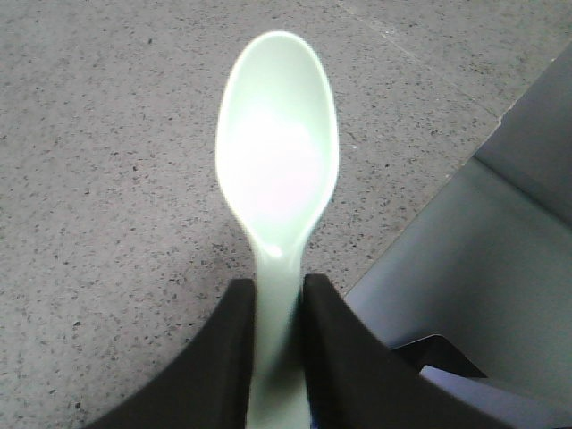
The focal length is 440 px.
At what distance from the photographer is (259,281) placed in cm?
11.6

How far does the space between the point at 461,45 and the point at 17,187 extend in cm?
36.7

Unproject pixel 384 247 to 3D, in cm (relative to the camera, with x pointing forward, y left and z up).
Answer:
(29.2, -7.2, -3.4)

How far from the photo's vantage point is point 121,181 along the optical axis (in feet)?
0.983

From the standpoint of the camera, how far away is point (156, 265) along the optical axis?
10.78 inches

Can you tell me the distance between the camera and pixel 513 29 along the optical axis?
0.404m

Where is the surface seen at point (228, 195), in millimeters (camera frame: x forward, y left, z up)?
(121, 13, 0)

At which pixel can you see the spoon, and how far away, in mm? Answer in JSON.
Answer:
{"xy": [278, 152], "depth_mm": 118}

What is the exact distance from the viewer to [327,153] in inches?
4.62

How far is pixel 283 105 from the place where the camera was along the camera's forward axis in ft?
0.383

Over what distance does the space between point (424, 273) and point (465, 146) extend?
34.42 inches

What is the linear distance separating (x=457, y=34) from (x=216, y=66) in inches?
8.47

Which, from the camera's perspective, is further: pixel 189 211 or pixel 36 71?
pixel 36 71

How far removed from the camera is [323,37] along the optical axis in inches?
14.99

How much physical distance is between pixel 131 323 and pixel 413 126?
24.3cm

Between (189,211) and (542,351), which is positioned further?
(542,351)

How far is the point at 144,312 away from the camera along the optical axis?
260 mm

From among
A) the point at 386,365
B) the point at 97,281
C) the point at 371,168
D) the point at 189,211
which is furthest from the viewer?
the point at 371,168
